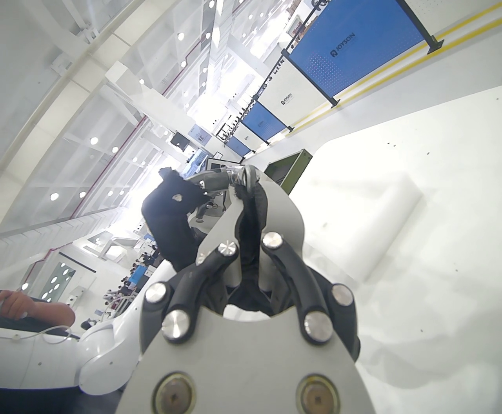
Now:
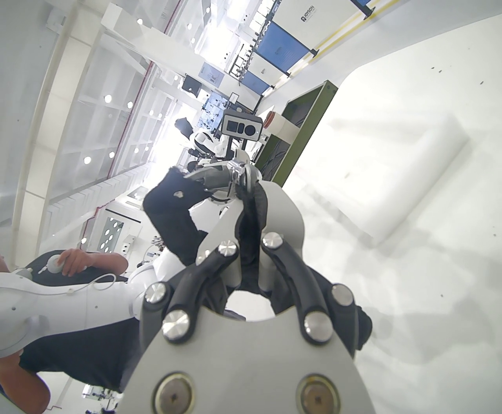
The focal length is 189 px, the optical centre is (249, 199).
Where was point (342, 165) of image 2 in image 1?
[320, 216]
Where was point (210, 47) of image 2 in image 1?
[201, 113]
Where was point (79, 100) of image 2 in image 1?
[64, 138]
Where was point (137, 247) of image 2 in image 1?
[84, 302]
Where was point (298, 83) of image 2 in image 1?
[276, 150]
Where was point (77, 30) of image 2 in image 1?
[80, 76]
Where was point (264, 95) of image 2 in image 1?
[246, 157]
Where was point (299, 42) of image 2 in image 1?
[278, 120]
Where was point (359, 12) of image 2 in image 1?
[327, 102]
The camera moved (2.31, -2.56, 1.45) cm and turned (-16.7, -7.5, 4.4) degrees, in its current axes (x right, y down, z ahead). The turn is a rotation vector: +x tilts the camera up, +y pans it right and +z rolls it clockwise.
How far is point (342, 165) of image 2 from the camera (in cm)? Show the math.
Match in image 1: (320, 216)
Lens distortion: small
With the camera's turn undone = (320, 216) rotated by (16.7, 7.5, -4.4) degrees = (351, 153)
Shift in y = 153 - 165 = -12 px
Pixels from centre = 153 - 199 = -46 px
Depth = (focal length * move down - pixels from centre * move ahead) / shift = (189 * (-2.56) - (-46) * 1.45) / (-12) = (-483.84 - (-66.7)) / (-12) = -417.14 / (-12) = 34.8 cm
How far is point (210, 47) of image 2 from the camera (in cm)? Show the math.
Match in image 1: (201, 113)
Lens distortion: too large to triangulate
Estimated depth ≈ 549.7 cm
